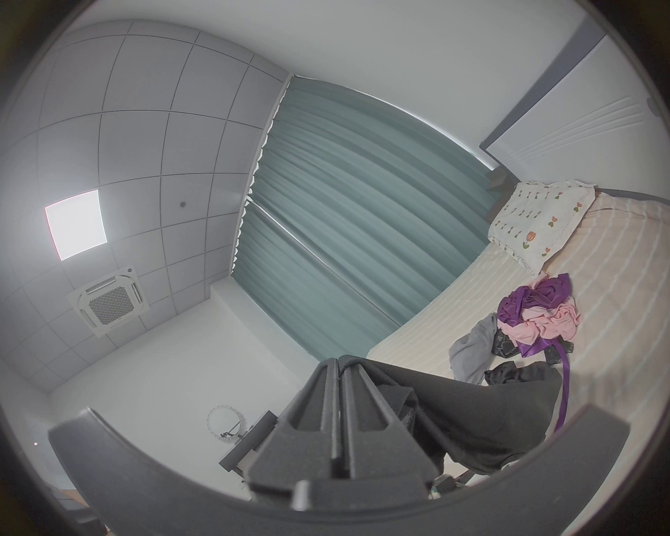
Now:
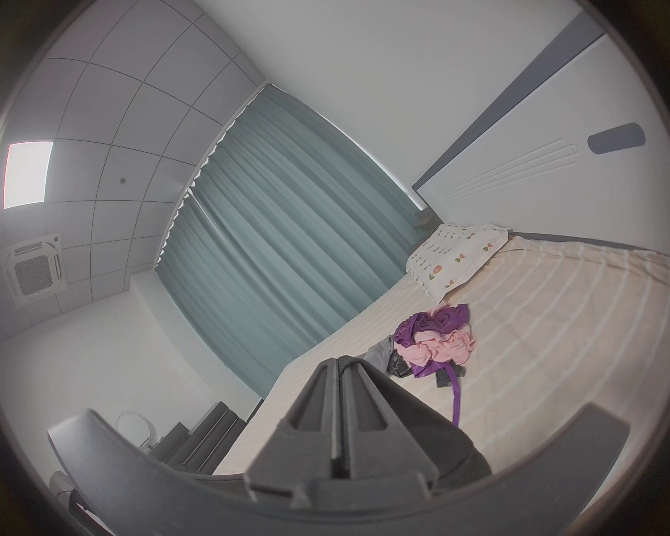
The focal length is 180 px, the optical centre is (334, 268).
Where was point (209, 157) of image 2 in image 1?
[259, 162]
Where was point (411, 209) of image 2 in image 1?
[481, 171]
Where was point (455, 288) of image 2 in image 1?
[552, 256]
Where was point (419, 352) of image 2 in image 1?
[528, 331]
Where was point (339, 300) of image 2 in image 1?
[418, 279]
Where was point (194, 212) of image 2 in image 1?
[258, 217]
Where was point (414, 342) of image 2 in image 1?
[521, 320]
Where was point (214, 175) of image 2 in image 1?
[268, 177]
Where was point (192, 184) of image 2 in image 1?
[249, 191]
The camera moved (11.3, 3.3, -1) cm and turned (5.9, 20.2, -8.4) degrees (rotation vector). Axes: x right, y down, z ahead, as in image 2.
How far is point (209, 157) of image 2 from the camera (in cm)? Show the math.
In image 1: (259, 162)
Lens distortion: too large to triangulate
Depth ≈ 174.3 cm
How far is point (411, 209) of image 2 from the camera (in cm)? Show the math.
In image 1: (481, 171)
Lens distortion: too large to triangulate
Depth ≈ 152.6 cm
